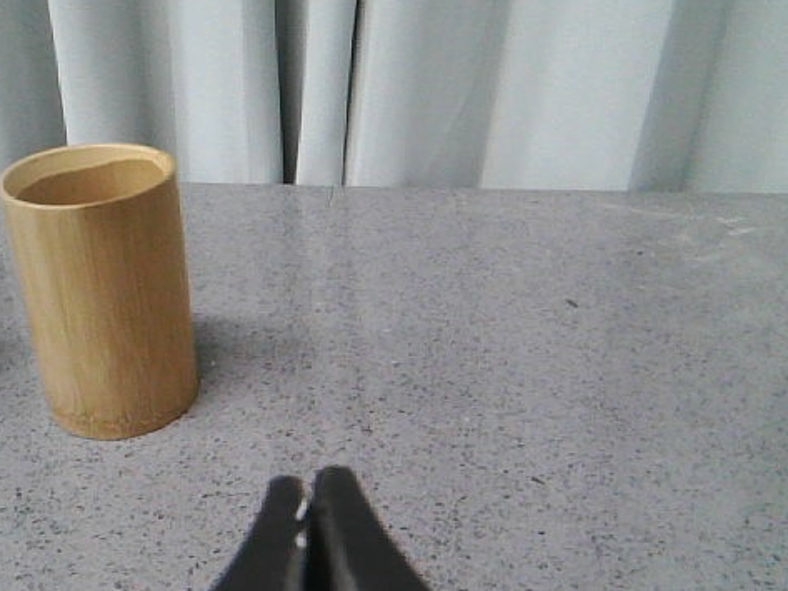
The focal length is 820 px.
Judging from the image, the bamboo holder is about 147 millimetres long.
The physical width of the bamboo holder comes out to 76 millimetres.
